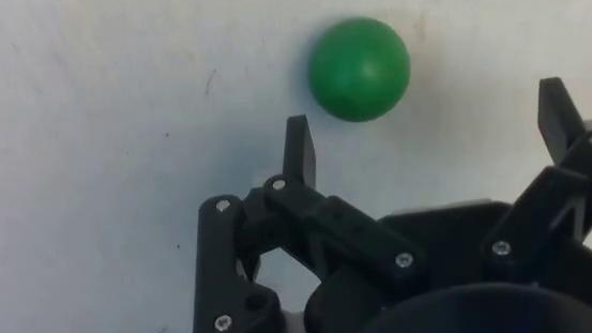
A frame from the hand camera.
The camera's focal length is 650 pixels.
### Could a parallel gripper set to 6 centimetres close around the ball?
Yes

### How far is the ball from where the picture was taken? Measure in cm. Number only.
26.0

